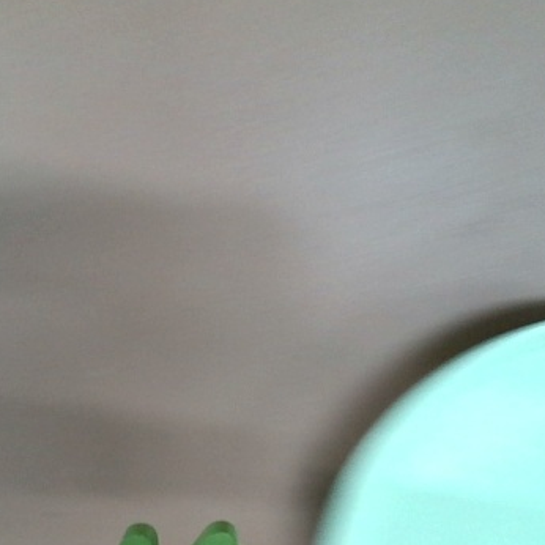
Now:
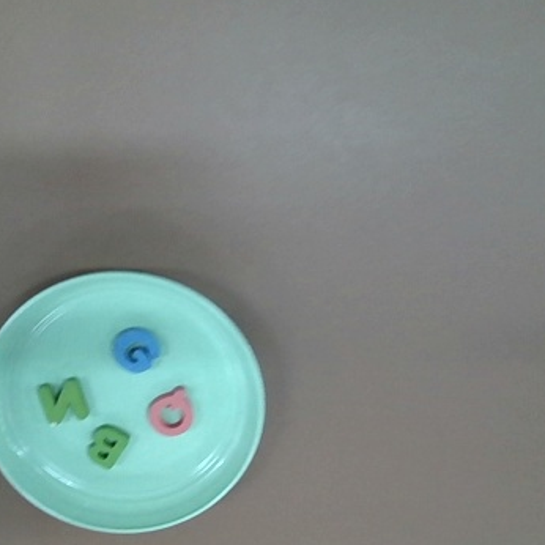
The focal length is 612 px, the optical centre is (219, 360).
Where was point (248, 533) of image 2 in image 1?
out of view
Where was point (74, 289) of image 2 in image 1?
out of view
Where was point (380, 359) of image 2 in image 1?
out of view
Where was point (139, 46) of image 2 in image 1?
out of view
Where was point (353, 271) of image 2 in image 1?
out of view
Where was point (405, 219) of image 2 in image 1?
out of view
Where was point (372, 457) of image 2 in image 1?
out of view
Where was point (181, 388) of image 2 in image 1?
out of view
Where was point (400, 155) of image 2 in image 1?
out of view
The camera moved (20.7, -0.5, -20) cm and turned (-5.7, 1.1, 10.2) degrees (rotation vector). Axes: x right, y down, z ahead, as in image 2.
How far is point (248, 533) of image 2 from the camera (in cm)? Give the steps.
Same point in image 1: out of view, so can't triangulate
Depth by eye: about 49.2 cm
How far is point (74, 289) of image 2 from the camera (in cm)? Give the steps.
Same point in image 1: out of view, so can't triangulate
Depth by eye: about 40.4 cm
